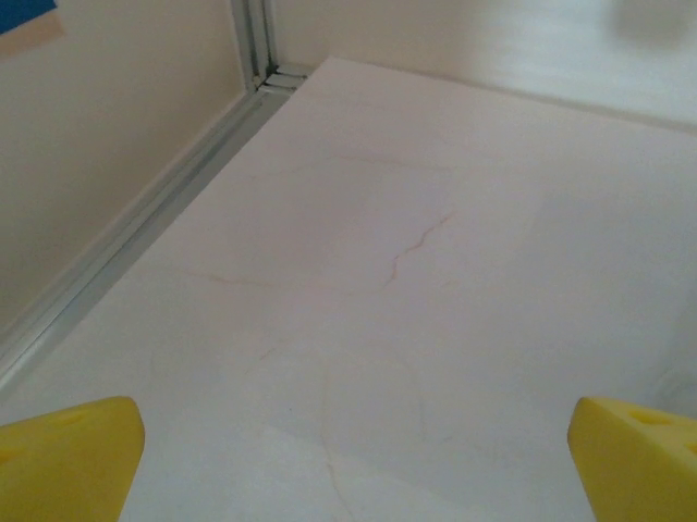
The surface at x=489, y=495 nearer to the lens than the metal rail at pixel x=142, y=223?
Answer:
Yes.
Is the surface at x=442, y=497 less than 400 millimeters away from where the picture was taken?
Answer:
Yes.
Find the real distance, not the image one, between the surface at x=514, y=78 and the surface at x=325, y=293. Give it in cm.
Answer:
35.2 centimeters.
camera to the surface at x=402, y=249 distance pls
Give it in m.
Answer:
0.331 meters.
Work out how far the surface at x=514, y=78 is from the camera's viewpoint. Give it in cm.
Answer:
47.8 centimeters.
